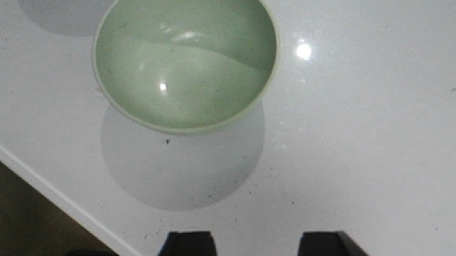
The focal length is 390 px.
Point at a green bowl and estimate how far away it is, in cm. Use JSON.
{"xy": [184, 51], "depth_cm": 34.2}
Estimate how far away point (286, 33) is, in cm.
35.2
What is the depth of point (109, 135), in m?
0.33
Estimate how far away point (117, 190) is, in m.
0.31
